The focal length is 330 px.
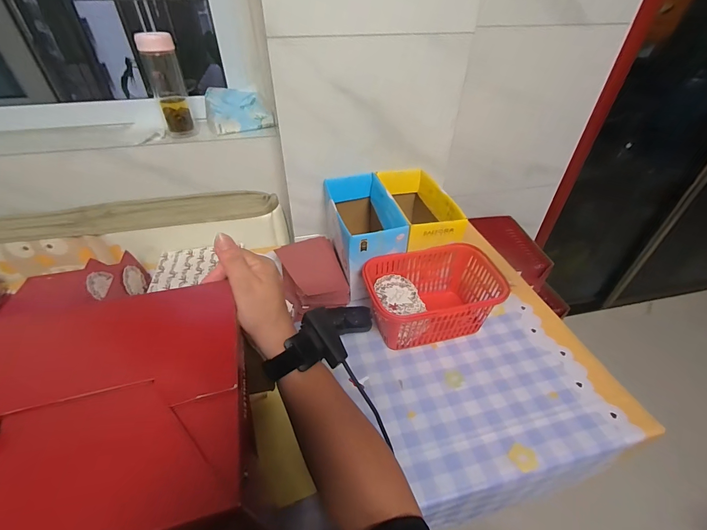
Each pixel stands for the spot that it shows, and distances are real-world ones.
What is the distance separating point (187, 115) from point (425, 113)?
0.505m

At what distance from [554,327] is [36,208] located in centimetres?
112.6

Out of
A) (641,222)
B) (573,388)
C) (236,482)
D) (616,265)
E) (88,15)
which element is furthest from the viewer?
(616,265)

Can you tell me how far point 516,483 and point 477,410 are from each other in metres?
0.097

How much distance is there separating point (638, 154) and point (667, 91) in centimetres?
21.5

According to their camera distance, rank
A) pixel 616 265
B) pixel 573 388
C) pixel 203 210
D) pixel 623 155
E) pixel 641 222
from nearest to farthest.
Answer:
1. pixel 573 388
2. pixel 203 210
3. pixel 623 155
4. pixel 641 222
5. pixel 616 265

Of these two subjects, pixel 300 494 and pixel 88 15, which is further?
pixel 88 15

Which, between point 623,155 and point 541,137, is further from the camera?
point 623,155

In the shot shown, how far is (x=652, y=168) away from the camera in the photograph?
1254 millimetres

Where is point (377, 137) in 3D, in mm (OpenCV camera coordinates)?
(53, -278, 723)

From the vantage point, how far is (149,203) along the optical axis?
716 mm

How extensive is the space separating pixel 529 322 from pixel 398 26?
0.593 meters

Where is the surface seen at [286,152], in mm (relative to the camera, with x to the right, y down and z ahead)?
(-135, -228, 672)

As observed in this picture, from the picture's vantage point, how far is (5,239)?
0.663 m

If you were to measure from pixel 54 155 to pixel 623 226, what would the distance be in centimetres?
195.8

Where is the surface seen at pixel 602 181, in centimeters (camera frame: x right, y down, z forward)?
(105.2, -35.3, 140.0)

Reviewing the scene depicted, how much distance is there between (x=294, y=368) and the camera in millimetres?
320

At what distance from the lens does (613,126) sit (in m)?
1.359

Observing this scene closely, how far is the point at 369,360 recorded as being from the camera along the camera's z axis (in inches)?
21.76

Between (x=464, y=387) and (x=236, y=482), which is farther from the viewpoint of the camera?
(x=464, y=387)

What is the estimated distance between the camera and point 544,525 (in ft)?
2.921

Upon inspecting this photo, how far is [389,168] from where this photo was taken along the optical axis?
2.492 feet

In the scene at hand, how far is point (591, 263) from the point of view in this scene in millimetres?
1571
